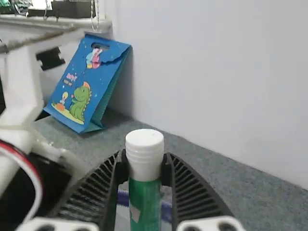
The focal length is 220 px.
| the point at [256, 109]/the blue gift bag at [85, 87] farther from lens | The blue gift bag at [85, 87]. |
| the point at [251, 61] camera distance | 40.9 cm. |
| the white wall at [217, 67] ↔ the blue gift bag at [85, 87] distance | 34.7 cm. |
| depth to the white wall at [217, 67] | 45.3 cm. |
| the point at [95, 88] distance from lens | 57.2 cm. |
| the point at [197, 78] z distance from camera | 48.8 cm. |
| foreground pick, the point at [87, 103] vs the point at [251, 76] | The point at [251, 76]. |
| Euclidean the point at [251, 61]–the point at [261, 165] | 22.3 cm. |
